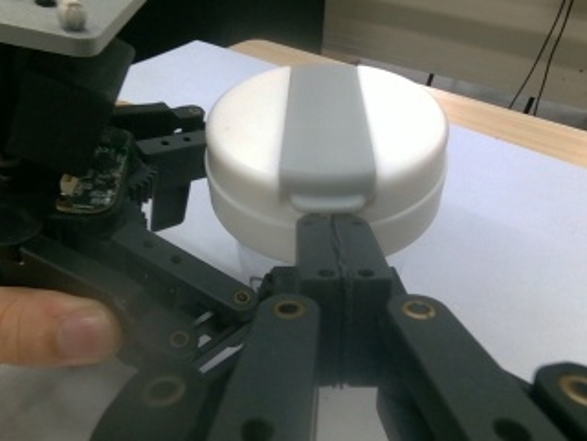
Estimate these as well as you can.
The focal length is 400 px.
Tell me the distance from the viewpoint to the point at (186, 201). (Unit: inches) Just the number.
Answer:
7
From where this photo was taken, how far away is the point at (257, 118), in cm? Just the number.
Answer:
13
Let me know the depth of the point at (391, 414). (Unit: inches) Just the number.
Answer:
3
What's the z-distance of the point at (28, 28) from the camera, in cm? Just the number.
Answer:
6
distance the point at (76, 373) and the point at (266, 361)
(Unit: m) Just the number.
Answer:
0.16
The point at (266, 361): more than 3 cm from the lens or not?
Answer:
yep
